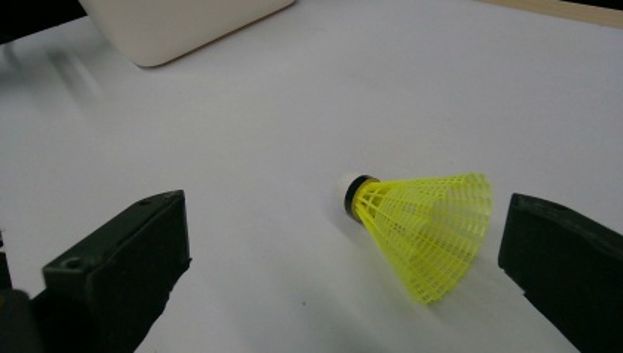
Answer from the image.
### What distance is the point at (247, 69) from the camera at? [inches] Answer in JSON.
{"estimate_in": 13.2}

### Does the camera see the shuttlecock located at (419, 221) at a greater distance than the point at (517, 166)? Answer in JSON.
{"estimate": false}

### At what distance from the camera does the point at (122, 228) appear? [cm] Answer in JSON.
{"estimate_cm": 7.0}

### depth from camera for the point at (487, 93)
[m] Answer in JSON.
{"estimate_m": 0.251}

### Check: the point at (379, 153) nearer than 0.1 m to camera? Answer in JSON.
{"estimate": false}

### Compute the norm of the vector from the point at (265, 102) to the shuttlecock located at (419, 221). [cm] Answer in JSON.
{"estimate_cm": 20.1}

